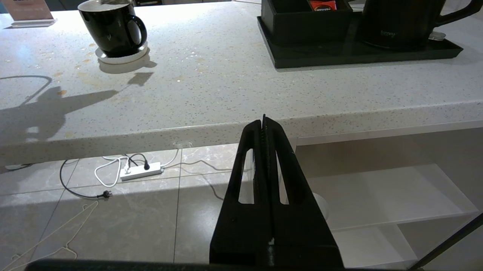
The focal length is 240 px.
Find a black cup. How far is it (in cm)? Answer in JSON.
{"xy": [111, 21], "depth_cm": 41.5}
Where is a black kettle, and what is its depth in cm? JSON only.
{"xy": [400, 22], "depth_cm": 43.7}
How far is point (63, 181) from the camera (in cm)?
132.8
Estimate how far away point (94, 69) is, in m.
0.46
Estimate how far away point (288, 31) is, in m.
0.48
